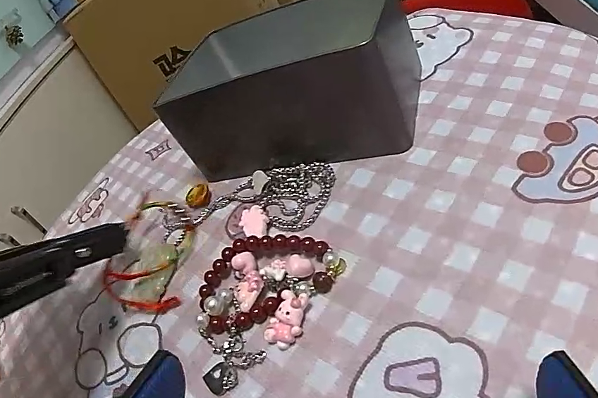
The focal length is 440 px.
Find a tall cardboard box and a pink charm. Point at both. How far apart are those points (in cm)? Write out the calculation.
Tall cardboard box: pixel (147, 20), depth ≈ 83.9 cm
Pink charm: pixel (283, 328), depth ≈ 18.1 cm
Offset across the image ≈ 70.8 cm
Depth offset = 83.9 - 18.1 = 65.8 cm
Total distance = √(offset across the image² + depth offset²) = √(70.8² + 65.8²) = 96.7 cm
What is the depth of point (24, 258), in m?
0.14
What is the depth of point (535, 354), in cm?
14.3
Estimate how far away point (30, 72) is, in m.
0.82
